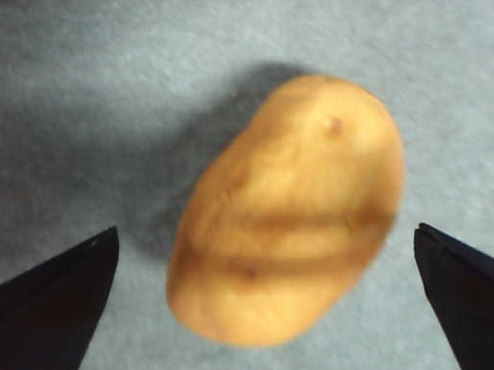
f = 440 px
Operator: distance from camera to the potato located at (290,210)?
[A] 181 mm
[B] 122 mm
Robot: B
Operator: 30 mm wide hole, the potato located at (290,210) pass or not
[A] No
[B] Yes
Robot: A
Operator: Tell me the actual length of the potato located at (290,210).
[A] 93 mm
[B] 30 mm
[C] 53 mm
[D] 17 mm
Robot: A
